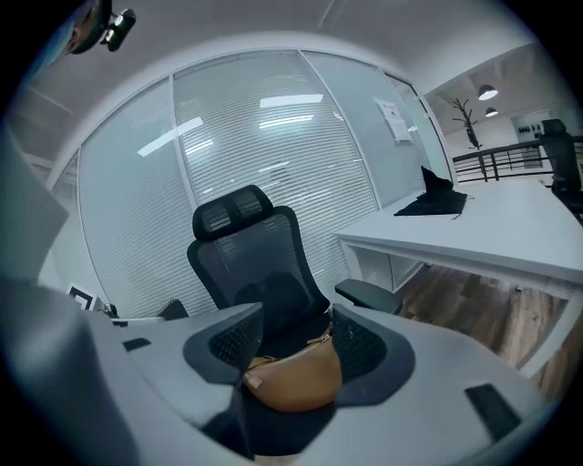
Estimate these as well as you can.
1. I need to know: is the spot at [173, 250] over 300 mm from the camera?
Yes.
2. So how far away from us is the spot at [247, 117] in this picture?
About 653 mm.
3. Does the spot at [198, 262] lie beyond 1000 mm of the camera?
No.
